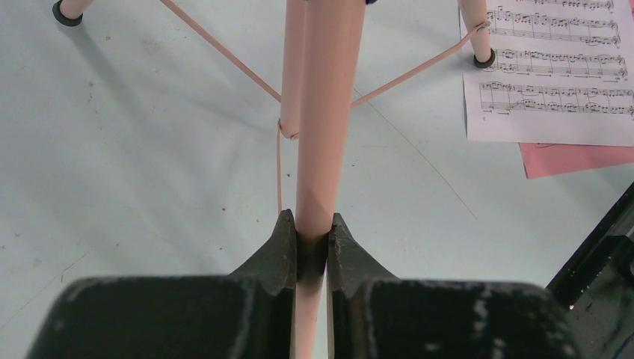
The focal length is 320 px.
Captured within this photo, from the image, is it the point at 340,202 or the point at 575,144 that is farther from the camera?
the point at 575,144

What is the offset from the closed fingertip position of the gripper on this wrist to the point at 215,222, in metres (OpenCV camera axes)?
(-0.090, 0.018, 0.134)

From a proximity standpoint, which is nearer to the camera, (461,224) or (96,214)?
(96,214)

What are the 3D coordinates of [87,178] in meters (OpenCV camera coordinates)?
(-0.201, -0.001, 0.275)

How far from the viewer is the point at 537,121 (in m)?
0.337

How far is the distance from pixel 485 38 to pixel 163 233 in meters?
0.337

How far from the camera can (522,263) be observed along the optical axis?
313 millimetres

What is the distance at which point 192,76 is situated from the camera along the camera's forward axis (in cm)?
30.0

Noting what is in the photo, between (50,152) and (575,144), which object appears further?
(575,144)

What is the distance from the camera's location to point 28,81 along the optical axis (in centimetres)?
28.1

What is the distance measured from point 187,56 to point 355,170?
19.2 centimetres

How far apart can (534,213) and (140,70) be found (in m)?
0.407

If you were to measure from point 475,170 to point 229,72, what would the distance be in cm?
25.9

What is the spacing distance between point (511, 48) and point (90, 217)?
44.5cm

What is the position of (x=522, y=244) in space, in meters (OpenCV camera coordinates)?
(0.202, 0.064, 0.316)

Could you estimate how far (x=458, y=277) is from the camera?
0.303 m

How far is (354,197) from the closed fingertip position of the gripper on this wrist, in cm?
15.6

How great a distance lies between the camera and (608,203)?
0.335m

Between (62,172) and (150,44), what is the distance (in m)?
0.138

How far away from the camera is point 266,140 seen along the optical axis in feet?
0.982

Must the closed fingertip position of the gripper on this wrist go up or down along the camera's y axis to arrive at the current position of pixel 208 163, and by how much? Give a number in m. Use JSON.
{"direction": "up", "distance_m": 0.034}

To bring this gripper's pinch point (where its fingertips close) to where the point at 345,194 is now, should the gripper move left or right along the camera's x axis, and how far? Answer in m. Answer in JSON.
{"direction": "right", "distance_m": 0.026}

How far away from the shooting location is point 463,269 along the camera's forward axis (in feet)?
0.999

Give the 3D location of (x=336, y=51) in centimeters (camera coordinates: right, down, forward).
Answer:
(0.4, -2.9, 7.3)

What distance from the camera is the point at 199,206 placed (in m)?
0.284
